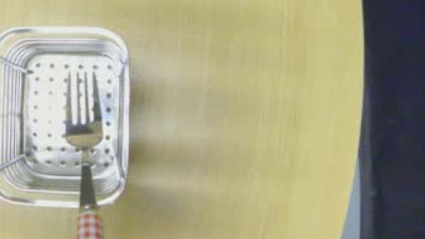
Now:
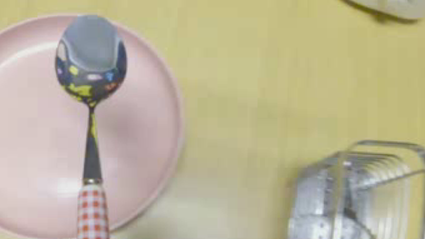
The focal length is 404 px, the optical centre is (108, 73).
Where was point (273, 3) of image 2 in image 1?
out of view
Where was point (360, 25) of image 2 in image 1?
out of view
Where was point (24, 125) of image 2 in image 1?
out of view
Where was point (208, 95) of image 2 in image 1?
out of view
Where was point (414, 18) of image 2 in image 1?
out of view
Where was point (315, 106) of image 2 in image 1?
out of view
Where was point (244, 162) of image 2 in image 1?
out of view
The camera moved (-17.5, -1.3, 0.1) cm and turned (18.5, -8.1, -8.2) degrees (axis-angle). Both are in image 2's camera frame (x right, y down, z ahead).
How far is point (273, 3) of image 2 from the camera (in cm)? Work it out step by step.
In image 1: out of view, so can't triangulate
Depth: about 38.1 cm
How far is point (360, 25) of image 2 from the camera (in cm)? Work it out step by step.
In image 1: out of view, so can't triangulate
Depth: about 36.2 cm
